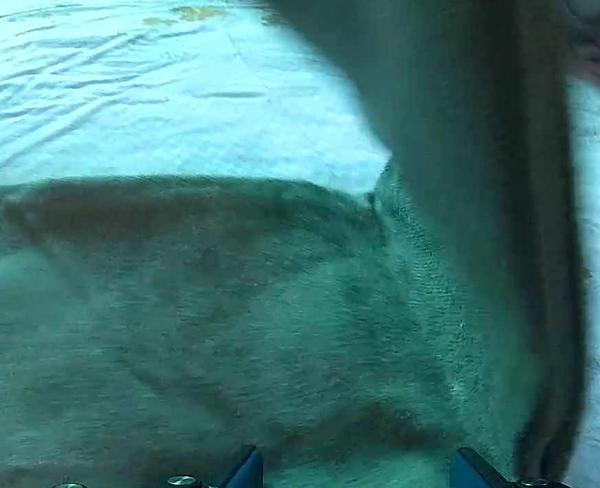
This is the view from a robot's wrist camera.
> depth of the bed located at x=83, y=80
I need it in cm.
36.3
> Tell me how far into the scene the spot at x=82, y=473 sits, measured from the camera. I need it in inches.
4.7
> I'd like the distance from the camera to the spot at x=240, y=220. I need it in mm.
204
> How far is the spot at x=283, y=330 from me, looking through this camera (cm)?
16.7
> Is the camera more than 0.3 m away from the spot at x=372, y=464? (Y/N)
N
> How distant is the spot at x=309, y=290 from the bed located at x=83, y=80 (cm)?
29.1
